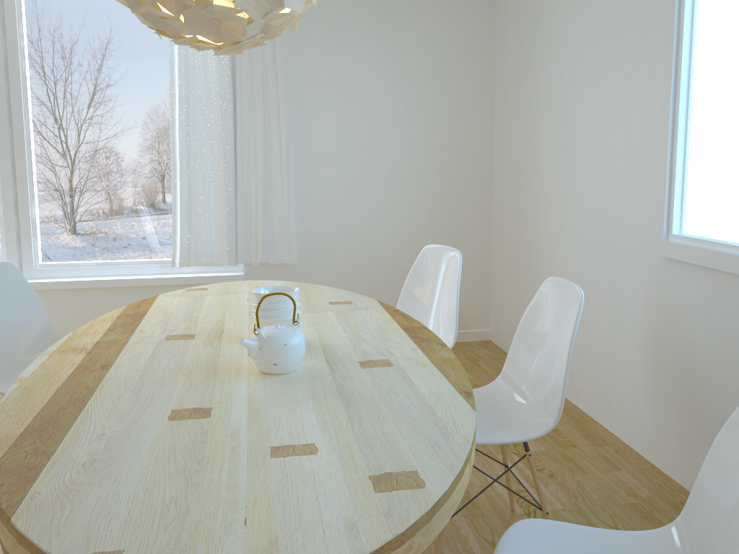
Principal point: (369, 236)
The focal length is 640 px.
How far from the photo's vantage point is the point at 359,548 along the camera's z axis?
3.06 ft

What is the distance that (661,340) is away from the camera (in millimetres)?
2627

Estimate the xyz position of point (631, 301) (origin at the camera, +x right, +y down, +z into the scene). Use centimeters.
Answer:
(116, 29, 283)

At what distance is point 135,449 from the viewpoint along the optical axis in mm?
1251

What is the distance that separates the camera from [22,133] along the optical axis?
3.89 metres

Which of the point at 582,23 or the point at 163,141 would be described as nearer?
the point at 582,23

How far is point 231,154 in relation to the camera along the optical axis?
3958 mm

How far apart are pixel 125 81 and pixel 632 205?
304cm

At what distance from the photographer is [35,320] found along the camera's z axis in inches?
101

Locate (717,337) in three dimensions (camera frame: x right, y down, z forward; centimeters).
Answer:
(126, 36, 231)

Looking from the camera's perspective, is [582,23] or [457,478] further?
[582,23]

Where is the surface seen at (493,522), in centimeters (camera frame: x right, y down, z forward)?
(44, 102, 227)

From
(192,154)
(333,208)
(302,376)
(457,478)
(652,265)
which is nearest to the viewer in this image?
(457,478)

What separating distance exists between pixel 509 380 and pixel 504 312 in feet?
6.78

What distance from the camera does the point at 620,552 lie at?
4.44 ft

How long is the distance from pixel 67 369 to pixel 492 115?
332 cm

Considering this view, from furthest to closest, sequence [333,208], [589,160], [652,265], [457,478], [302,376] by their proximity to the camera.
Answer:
[333,208]
[589,160]
[652,265]
[302,376]
[457,478]

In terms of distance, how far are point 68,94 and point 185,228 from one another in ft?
3.58

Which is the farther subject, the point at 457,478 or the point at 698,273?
the point at 698,273

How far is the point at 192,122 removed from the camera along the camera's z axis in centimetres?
391

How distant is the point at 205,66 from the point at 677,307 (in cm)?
292

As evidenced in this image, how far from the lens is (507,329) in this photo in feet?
13.8

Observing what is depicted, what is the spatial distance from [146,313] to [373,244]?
2148 mm
